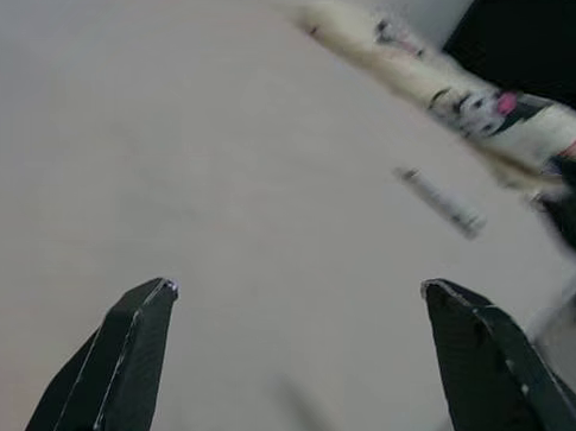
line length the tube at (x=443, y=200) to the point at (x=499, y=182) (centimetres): 23.2
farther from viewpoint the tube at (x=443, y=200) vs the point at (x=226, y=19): point at (x=226, y=19)
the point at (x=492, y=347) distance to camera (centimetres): 8.4
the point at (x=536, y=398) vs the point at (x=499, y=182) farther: point at (x=499, y=182)
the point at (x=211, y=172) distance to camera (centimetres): 46.3
